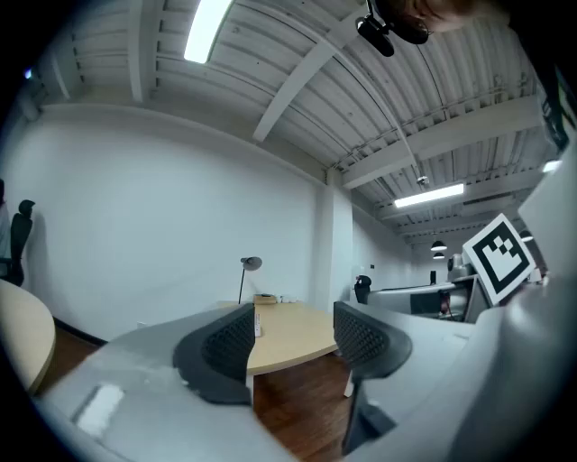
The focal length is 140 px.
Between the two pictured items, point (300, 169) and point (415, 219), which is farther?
point (415, 219)

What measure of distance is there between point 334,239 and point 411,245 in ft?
17.477

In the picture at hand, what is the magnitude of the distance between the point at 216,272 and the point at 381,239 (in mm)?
3655

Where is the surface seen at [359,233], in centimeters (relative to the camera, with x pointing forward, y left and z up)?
(260.8, -137.5, 1.6)

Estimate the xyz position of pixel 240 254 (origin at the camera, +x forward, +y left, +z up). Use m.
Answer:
(1.389, 0.543, -0.222)

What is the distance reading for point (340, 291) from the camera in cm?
178.5

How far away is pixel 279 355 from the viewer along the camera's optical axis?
1.623 ft

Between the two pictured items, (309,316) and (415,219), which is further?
(415,219)

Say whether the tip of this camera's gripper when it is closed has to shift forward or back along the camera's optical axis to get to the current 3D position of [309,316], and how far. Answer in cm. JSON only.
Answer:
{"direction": "forward", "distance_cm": 98.4}

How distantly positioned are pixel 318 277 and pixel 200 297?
1.481 meters

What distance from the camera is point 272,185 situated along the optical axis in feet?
5.606

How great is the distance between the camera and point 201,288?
113.0 centimetres

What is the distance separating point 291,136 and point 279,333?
223.3cm

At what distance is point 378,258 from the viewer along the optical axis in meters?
2.955

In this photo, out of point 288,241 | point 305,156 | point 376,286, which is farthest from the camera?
point 376,286

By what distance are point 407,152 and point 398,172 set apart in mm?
757

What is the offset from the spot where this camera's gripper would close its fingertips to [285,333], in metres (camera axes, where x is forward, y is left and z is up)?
(0.624, 0.046, -0.560)

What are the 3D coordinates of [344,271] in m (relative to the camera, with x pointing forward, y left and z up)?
(1.892, -0.781, -0.545)

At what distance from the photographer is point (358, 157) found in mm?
1866

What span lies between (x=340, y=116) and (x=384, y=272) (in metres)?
3.541

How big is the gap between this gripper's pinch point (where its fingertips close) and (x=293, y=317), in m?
1.124

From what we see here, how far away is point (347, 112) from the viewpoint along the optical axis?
4.062 ft

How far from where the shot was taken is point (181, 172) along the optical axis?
1.140m

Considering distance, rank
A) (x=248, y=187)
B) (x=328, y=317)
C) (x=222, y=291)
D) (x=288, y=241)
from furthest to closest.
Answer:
(x=288, y=241)
(x=248, y=187)
(x=222, y=291)
(x=328, y=317)

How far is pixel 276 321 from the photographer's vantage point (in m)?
0.902

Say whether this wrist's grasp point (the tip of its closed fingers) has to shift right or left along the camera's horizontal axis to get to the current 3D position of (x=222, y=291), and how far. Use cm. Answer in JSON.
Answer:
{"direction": "left", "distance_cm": 70.4}
